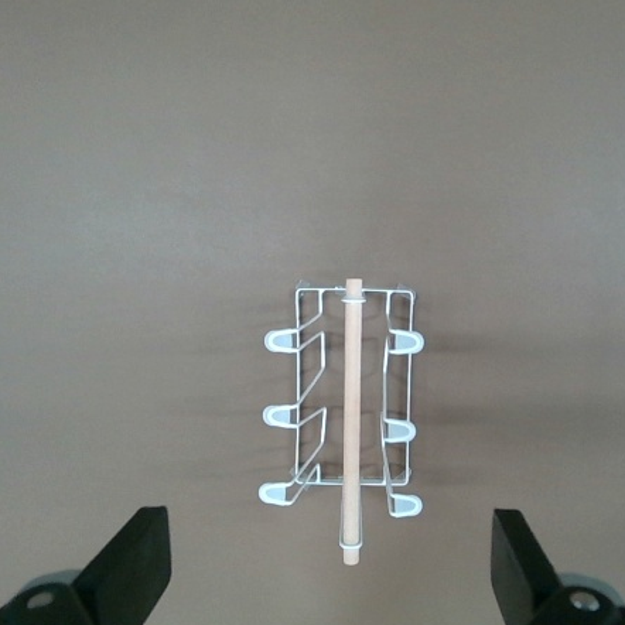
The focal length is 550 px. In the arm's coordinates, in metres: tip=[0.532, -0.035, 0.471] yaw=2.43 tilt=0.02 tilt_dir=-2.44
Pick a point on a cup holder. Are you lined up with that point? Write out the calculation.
Cup holder: pixel (348, 412)
Going straight down, the gripper lands at: (352, 384)
Gap right in the picture: about -0.004 m
Gap up in the picture: about -0.023 m
Picture right, in the arm's axes = (cos(yaw), sin(yaw)) = (cos(2.43), sin(2.43)) = (-0.757, 0.653)
Picture up, in the arm's axes = (-sin(yaw), cos(yaw)) = (-0.653, -0.757)
Move = gap right * picture right + gap up * picture up = -0.004 * (-0.757, 0.653) + (-0.023) * (-0.653, -0.757) = (0.018, 0.015) m
Target = tip + move = (0.532, -0.035) + (0.018, 0.015) = (0.550, -0.020) m
Length of the move = sqrt(0.018^2 + 0.015^2) = 0.023 m
Lined up (within 0.02 m)? 0.023 >= 0.02, so no
